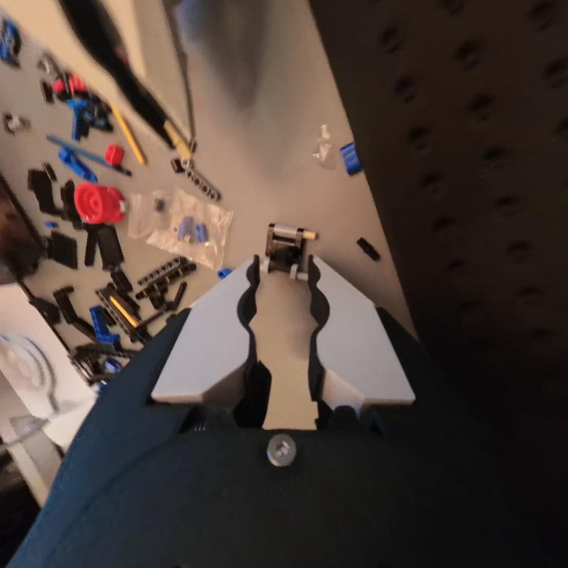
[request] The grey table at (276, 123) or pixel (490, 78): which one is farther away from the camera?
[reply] The grey table at (276, 123)
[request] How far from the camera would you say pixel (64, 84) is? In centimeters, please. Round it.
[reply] 19 centimeters
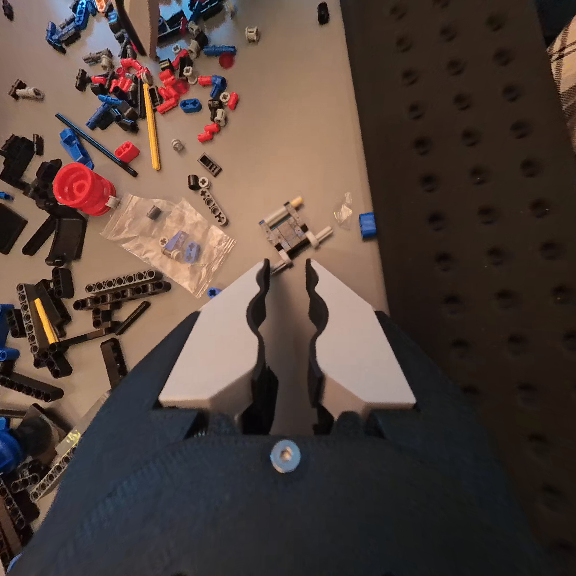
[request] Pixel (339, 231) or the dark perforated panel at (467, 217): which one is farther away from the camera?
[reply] Pixel (339, 231)
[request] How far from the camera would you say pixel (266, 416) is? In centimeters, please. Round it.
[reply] 15 centimeters
